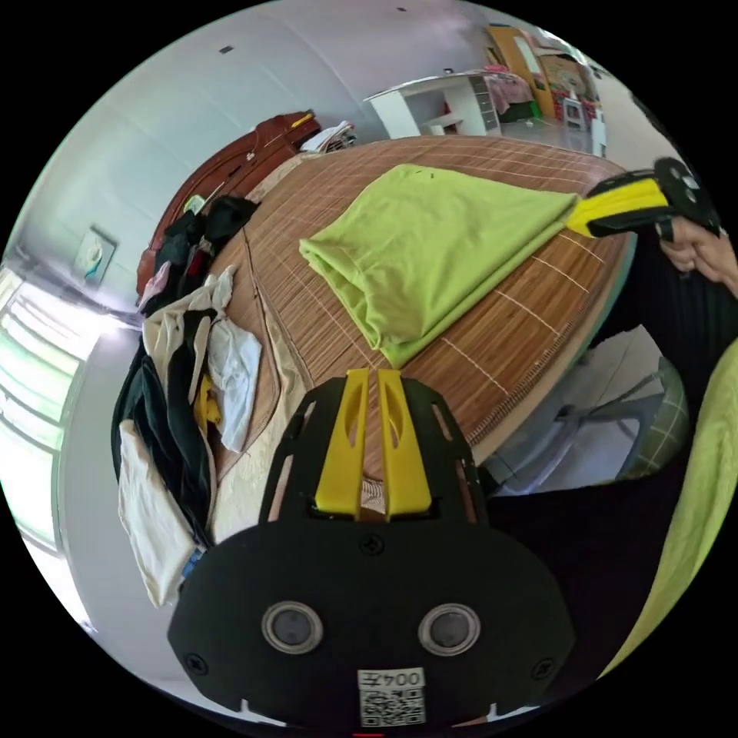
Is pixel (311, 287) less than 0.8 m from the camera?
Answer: yes
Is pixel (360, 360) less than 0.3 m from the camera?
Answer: yes
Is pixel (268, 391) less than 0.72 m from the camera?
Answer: yes
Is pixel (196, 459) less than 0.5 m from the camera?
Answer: yes
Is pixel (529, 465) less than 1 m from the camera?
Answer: yes
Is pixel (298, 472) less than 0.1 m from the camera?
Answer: yes
